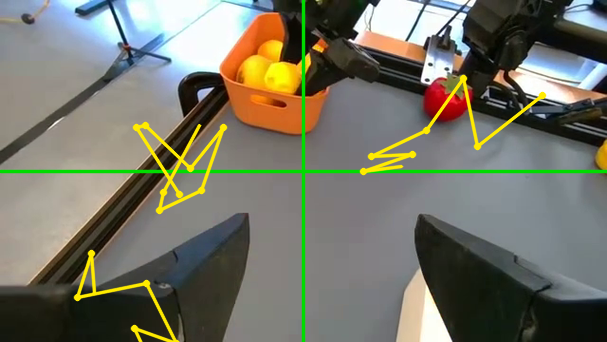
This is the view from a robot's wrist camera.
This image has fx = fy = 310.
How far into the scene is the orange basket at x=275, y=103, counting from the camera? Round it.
40 centimeters or so.

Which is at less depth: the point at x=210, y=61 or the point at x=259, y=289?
That would be the point at x=259, y=289.

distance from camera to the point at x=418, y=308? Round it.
The depth is 24 centimeters.

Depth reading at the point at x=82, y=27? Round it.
Approximately 204 centimeters.

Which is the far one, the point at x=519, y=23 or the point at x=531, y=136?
the point at x=531, y=136

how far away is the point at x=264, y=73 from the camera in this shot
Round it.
About 40 centimeters.

